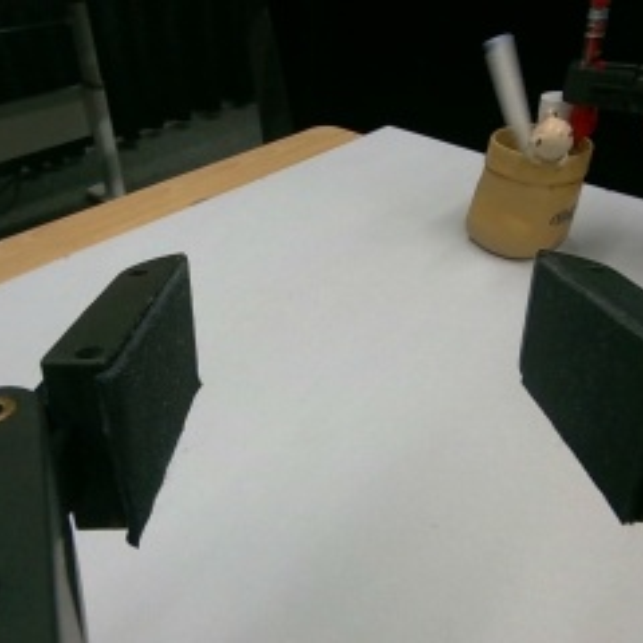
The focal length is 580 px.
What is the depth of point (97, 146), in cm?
182.3
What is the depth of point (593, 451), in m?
0.092
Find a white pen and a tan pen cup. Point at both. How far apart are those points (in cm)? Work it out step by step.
White pen: pixel (499, 52), depth ~ 40.1 cm
Tan pen cup: pixel (523, 199), depth ~ 40.6 cm
Gap in the image plane ~ 10.3 cm
Depth gap = 40.6 - 40.1 = 0.5 cm
Distance = sqrt(gap in the image plane**2 + depth gap**2) = sqrt(10.3**2 + 0.5**2) = 10.3 cm
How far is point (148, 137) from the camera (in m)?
2.478
